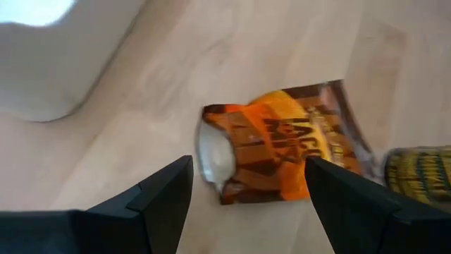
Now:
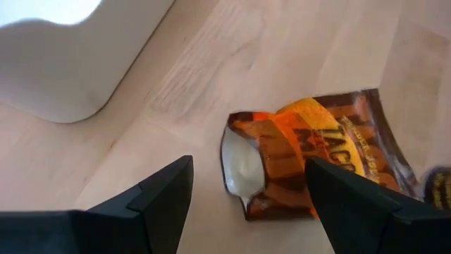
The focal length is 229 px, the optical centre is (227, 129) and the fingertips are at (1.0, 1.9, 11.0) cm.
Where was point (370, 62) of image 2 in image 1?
[335, 56]
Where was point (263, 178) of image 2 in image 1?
[233, 165]
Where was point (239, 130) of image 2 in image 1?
[212, 122]
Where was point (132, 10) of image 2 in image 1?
[105, 12]
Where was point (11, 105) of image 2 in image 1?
out of view
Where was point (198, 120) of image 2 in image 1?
[174, 113]
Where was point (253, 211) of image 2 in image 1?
[227, 195]
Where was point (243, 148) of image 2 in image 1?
[216, 138]
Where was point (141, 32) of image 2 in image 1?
[116, 32]
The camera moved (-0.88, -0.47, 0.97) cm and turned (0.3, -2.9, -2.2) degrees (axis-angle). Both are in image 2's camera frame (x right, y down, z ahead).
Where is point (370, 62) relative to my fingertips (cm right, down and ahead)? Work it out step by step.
In image 1: (335, 56)
Lens distortion: small
Without the rotation = (335, 56) rotated by (-0.3, 2.9, 2.2) degrees = (352, 60)
Parallax in x = 352 - 370 = -18 px
Pixels from centre = 352 - 227 = 125 px
Depth = (focal length * move right - pixels from centre * move ahead) / parallax = (229 * (-0.88) - 125 * 0.97) / (-18) = (-201.52 - 121.25) / (-18) = -322.77 / (-18) = 17.9 cm
Right of the camera = (x - centre x) * depth / focal length = (370 - 227) * 17.9 / 229 = 11.2 cm
Down from the camera = (y - centre y) * depth / focal length = (62 - 129) * 17.9 / 229 = -5.2 cm
Offset = (right, down, depth) - fingertips = (11.2, -5.2, 17.9) - (1.0, 1.9, 11.0) = (10.2, -7.1, 6.9) cm
Would the fingertips close on that exact spot? no
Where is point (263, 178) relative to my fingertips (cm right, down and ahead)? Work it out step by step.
In image 1: (233, 165)
Lens distortion: small
Without the rotation = (233, 165) rotated by (-0.3, 2.9, 2.2) degrees = (243, 167)
Parallax in x = 243 - 263 = -20 px
Pixels from centre = 243 - 227 = 16 px
Depth = (focal length * move right - pixels from centre * move ahead) / parallax = (229 * (-0.88) - 16 * 0.97) / (-20) = (-201.52 - 15.52) / (-20) = -217.04 / (-20) = 10.9 cm
Right of the camera = (x - centre x) * depth / focal length = (263 - 227) * 10.9 / 229 = 1.7 cm
Down from the camera = (y - centre y) * depth / focal length = (178 - 129) * 10.9 / 229 = 2.3 cm
Offset = (right, down, depth) - fingertips = (1.7, 2.3, 10.9) - (1.0, 1.9, 11.0) = (0.7, 0.4, -0.1) cm
Would the fingertips close on that exact spot? yes
